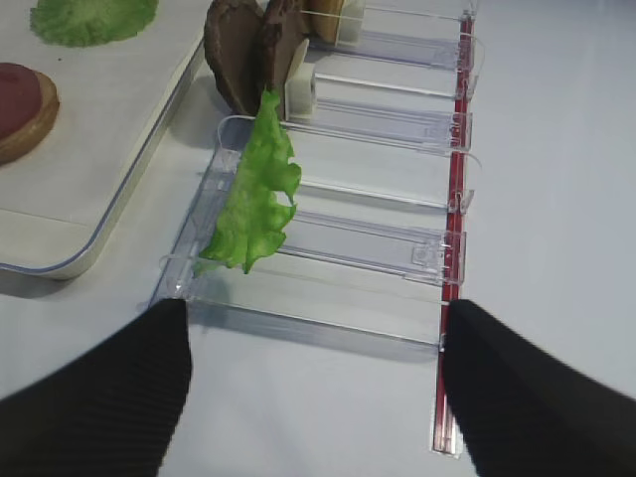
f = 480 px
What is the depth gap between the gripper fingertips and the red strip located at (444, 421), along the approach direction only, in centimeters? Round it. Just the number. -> 10
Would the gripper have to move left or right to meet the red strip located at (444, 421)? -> right
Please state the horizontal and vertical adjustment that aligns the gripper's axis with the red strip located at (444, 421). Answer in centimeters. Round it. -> 7 right, 13 down
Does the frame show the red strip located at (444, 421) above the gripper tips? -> no
